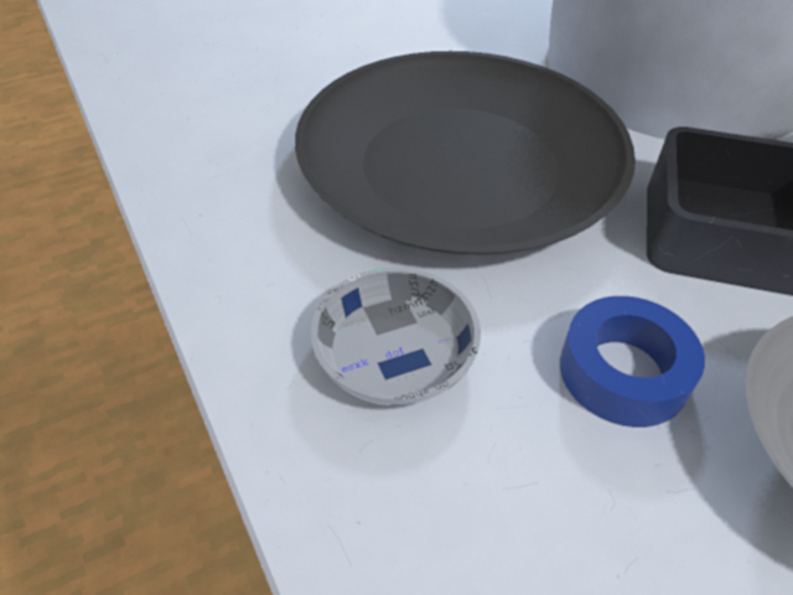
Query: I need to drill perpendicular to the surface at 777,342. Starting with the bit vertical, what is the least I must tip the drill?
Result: 46 deg
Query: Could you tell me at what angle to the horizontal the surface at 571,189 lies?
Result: 21 deg
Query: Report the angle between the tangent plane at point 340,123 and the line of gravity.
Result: 63 deg
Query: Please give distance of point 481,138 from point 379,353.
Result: 16.8cm
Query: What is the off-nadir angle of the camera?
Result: 42 deg
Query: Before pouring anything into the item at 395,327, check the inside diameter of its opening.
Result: 6.6cm
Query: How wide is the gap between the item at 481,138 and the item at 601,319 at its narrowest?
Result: 3.6cm
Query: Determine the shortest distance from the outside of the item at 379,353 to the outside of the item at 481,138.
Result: 1.1cm
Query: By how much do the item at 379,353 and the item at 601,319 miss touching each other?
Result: 3.5cm
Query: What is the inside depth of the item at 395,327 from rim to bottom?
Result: 1.3cm
